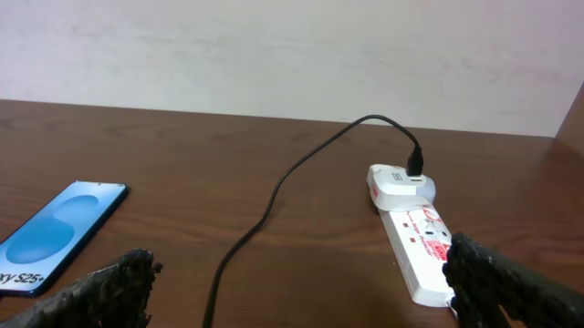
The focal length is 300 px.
<question>How far should you strafe to line up with the phone?
1) 10 in right
2) 10 in left</question>
<answer>2</answer>
<question>The phone — how far ahead of the fingertips along the approach axis?
1) 3 in
2) 13 in
3) 6 in</question>
<answer>3</answer>
